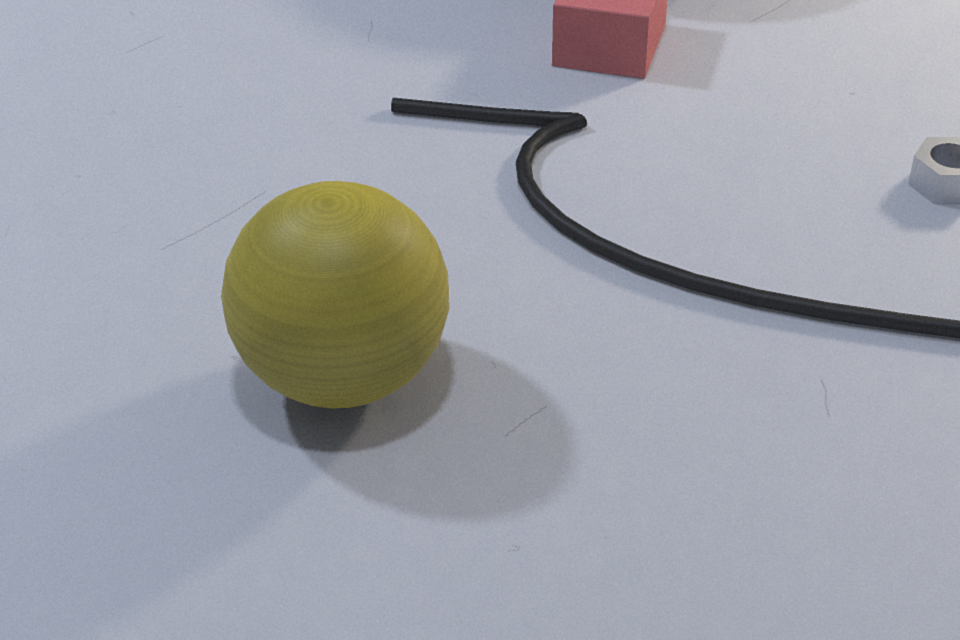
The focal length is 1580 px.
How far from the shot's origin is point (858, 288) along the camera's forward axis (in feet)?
1.860

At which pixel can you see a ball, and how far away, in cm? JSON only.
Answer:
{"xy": [335, 294], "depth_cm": 47.3}

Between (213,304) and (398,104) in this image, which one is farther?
(398,104)

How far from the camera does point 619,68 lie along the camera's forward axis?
67.5 cm

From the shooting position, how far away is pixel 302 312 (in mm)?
474

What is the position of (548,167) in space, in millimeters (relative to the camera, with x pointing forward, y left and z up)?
(626, -27, 60)

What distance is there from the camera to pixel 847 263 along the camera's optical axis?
578 millimetres

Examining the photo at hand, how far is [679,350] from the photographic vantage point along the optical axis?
0.543 meters

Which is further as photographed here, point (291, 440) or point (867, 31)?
point (867, 31)

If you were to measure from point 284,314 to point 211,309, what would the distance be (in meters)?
0.093

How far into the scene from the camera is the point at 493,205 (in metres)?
0.607

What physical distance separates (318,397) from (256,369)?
2.2 cm

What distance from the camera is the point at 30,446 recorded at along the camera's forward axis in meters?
0.510

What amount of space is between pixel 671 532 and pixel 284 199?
0.517 feet

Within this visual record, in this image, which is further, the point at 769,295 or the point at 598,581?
the point at 769,295

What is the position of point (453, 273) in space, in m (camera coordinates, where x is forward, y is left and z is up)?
(0.576, 0.010, 0.017)

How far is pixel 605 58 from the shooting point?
0.674m

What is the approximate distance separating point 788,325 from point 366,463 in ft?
0.519
